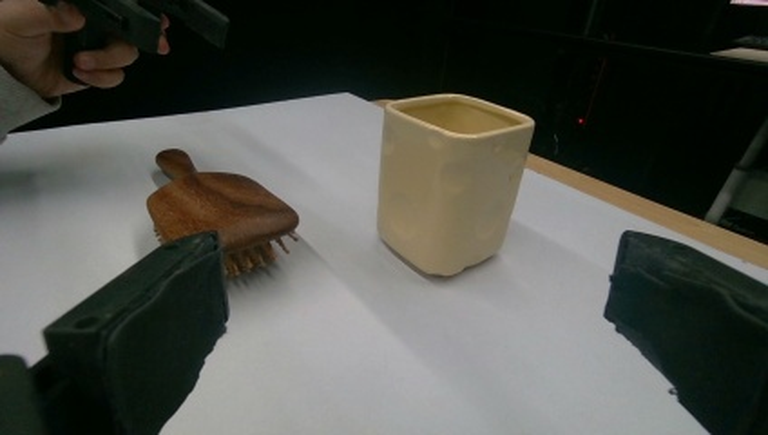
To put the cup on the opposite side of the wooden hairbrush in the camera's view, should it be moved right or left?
left

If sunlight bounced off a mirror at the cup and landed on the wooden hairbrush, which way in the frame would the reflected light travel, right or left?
left

